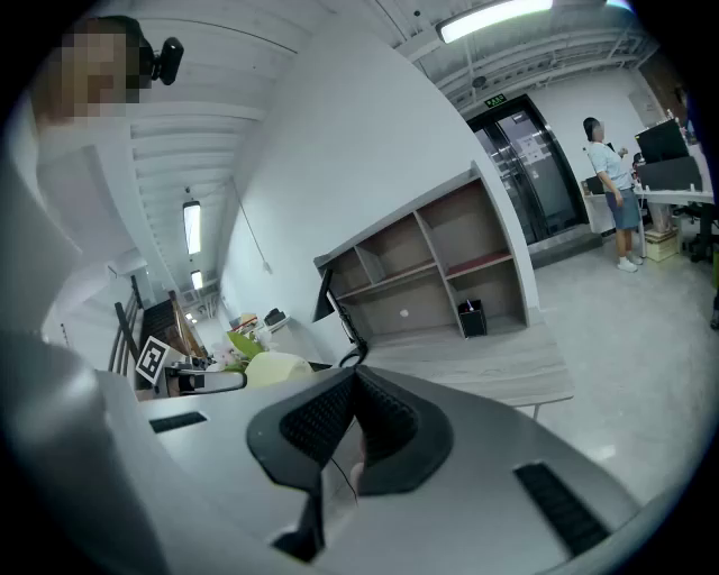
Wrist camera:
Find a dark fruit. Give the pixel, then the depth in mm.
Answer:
This photo doesn't show any dark fruit.
Locate any table and estimate the distance from the camera (mm).
Answer:
(x=482, y=364), 455 millimetres
Distance from the point at (x=513, y=256) to the point at (x=275, y=284)?
Answer:
1951 millimetres
